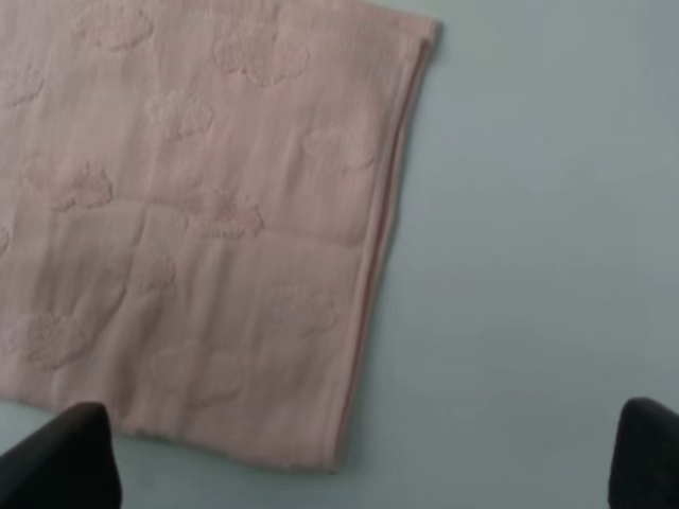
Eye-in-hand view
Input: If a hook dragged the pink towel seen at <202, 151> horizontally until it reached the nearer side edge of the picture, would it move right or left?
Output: left
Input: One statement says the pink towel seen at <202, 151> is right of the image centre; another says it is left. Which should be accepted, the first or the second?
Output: the second
